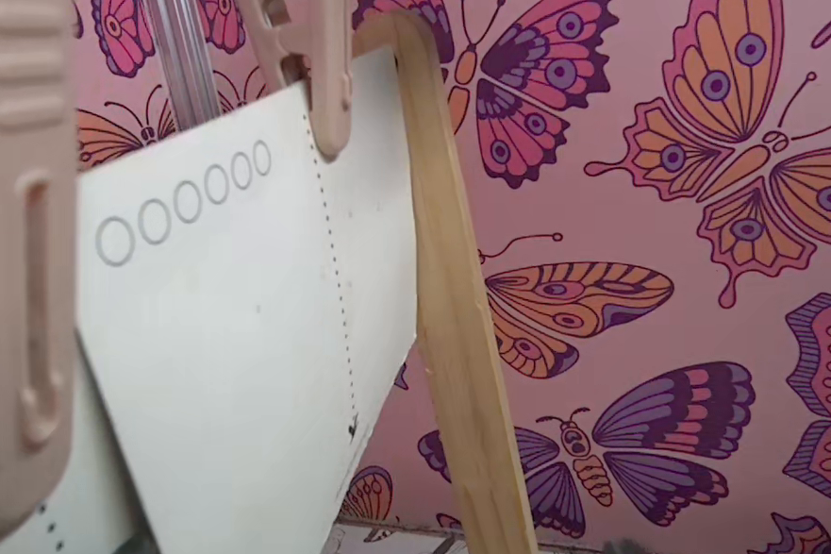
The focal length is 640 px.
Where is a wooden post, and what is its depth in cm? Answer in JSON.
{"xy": [459, 354], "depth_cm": 23.0}
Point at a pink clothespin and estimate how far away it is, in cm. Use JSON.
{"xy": [315, 40], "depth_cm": 14.5}
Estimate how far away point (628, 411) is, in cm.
58.4
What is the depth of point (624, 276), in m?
0.552
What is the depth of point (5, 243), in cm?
6.5
